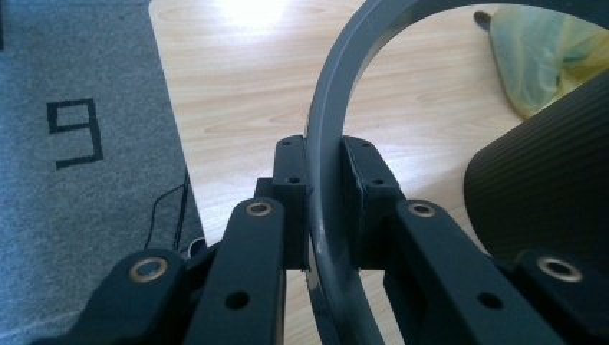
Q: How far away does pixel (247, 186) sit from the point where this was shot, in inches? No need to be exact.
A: 13 inches
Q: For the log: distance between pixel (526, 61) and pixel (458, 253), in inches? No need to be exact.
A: 20 inches
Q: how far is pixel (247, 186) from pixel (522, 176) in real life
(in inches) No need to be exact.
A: 11 inches
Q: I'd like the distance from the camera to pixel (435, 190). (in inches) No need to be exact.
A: 16 inches
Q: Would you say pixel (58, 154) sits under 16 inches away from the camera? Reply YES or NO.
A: NO
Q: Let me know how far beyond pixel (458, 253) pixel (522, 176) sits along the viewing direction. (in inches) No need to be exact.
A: 10 inches
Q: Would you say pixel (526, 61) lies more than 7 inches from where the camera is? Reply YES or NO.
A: YES
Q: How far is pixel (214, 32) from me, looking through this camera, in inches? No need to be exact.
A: 16 inches
